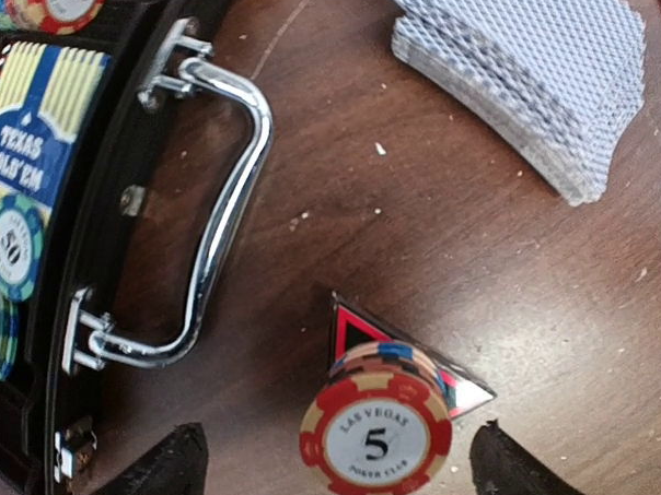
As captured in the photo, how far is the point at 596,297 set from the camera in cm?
11.8

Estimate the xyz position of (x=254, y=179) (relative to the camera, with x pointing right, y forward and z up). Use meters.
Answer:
(-0.025, 0.118, 0.022)

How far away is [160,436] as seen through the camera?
129mm

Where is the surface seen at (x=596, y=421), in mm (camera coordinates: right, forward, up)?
(116, 118, -75)

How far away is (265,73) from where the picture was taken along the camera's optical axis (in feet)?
0.41

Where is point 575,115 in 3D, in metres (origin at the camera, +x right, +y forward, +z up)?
(0.076, 0.093, 0.042)

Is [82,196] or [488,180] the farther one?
[488,180]

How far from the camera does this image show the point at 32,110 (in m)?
0.10

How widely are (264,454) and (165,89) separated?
13.5 centimetres

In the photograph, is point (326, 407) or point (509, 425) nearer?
point (326, 407)

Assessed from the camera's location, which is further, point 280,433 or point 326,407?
point 280,433

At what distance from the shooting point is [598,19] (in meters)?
0.09

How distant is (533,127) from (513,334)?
7.3 cm

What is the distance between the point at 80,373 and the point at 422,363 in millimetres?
123

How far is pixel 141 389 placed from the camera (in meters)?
0.13

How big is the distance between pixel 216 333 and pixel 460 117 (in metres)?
0.12

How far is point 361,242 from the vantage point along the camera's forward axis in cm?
12.3

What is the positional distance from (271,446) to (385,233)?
9.1 cm

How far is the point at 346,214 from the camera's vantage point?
0.12 m

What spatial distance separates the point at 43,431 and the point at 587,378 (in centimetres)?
21.7

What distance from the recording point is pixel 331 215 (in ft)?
0.41
